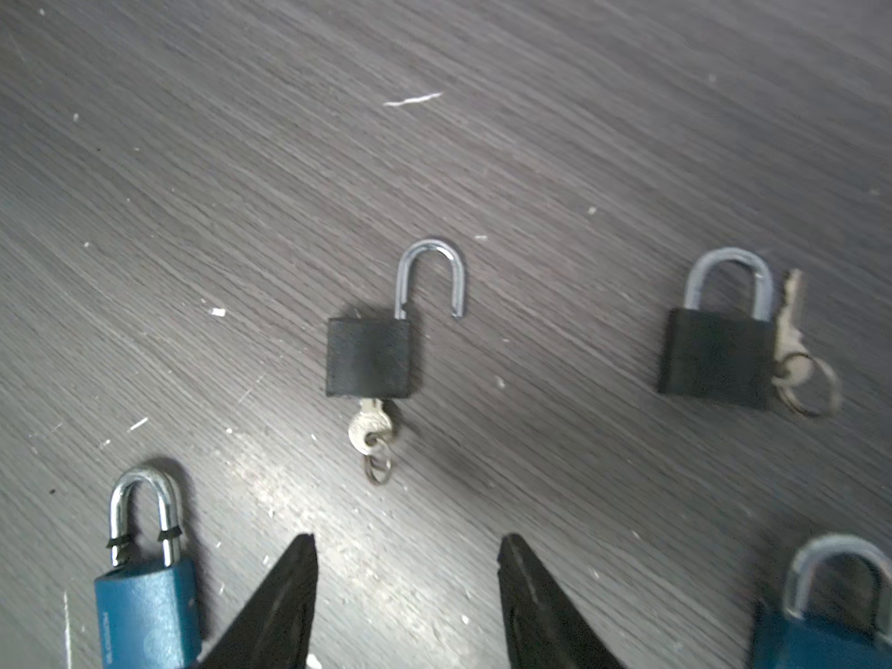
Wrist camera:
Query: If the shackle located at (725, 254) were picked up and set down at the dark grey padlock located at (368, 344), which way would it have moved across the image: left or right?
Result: left
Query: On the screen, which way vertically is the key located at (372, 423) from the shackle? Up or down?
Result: down
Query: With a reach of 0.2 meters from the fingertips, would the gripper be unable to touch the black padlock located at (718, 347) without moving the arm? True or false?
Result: false
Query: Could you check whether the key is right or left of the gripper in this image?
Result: left
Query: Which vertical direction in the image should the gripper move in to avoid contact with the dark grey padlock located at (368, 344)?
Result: down
